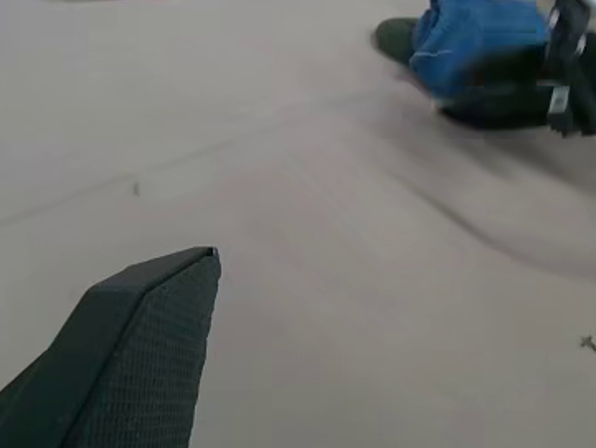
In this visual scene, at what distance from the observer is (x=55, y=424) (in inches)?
2.46

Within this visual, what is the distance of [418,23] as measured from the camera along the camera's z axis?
0.427 meters

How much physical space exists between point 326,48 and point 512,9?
0.132 meters

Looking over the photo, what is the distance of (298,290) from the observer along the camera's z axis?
10.25 inches

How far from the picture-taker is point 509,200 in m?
0.314

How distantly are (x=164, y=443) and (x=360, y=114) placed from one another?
313 millimetres

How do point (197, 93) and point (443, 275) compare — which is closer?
point (443, 275)

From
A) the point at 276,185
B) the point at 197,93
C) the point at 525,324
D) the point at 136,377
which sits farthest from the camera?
the point at 197,93

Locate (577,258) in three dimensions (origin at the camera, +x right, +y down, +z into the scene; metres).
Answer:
(0.126, 0.016, 0.281)

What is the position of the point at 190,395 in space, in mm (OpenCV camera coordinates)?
(-15, 24, 93)

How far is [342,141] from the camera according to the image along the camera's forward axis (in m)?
0.354

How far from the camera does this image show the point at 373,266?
273 millimetres

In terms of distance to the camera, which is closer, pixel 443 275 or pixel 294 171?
pixel 443 275

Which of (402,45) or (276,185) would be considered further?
(402,45)

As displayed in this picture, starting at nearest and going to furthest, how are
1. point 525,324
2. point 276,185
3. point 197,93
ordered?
1. point 525,324
2. point 276,185
3. point 197,93

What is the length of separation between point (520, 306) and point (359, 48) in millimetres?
253

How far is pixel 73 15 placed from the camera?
0.468 meters

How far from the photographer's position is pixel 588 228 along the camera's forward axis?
11.75 inches

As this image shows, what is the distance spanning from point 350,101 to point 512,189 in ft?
0.379

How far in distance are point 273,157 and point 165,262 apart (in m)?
0.244

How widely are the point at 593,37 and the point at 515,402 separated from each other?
186 mm

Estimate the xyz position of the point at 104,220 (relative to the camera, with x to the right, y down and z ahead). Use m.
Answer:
(-0.082, -0.001, 0.291)

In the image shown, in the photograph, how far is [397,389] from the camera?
0.222 metres
